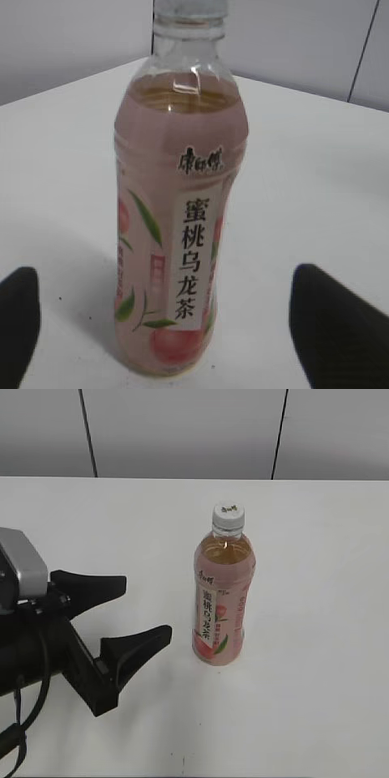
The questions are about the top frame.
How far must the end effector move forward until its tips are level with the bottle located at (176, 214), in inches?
2.8 in
